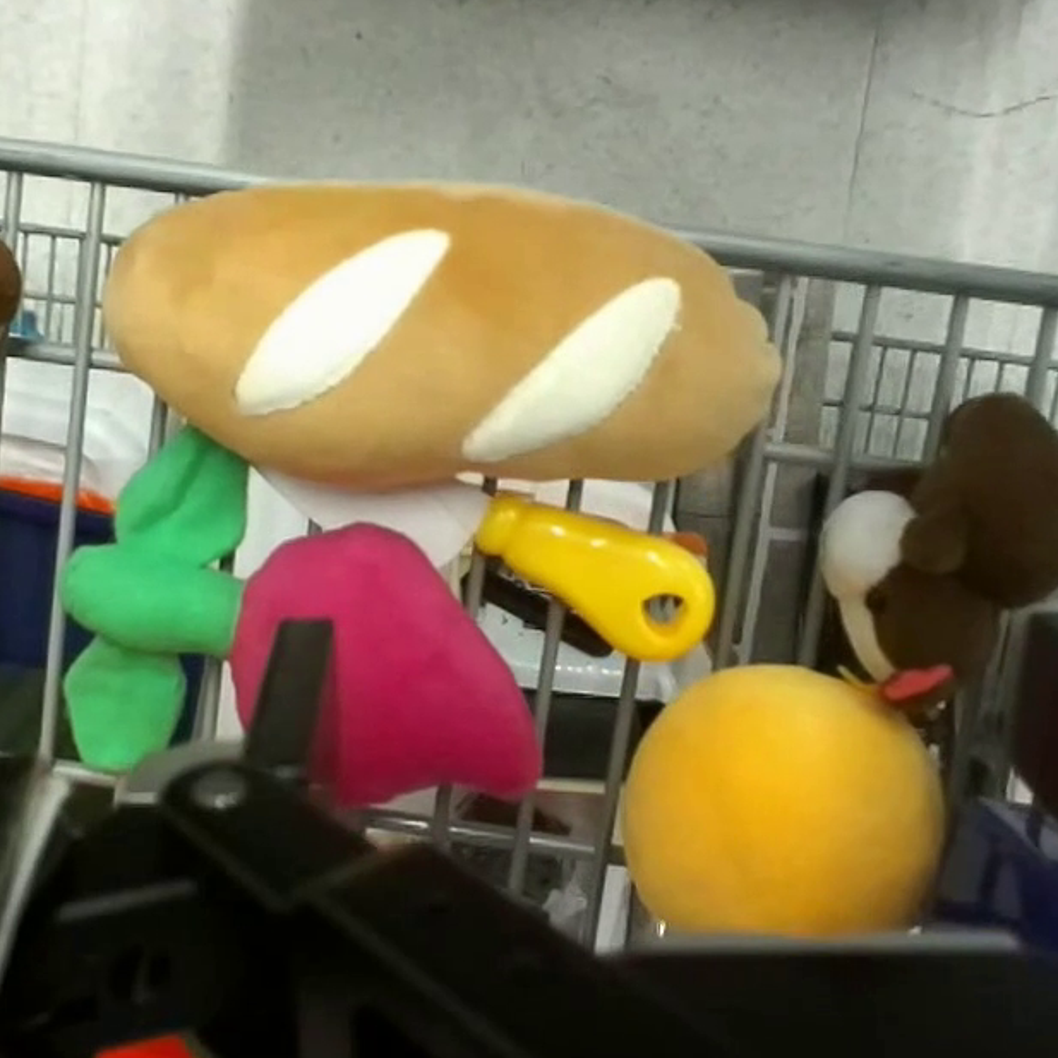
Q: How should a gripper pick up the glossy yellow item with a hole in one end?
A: Close the jaws across its narrower part and grip firmly, since its smooth surface could slip.
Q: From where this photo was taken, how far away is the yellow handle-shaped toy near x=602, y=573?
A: 0.285 meters
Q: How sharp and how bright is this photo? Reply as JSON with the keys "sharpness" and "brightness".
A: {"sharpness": "slightly soft", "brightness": "well lit"}
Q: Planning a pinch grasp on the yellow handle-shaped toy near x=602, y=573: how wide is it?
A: 0.023 meters
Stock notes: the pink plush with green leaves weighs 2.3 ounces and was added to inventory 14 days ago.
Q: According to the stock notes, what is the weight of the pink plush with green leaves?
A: 2.3 ounces
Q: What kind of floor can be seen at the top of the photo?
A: Grey, concrete-looking floor
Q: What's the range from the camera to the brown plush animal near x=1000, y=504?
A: 0.253 meters
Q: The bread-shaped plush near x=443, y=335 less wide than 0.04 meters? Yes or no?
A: No
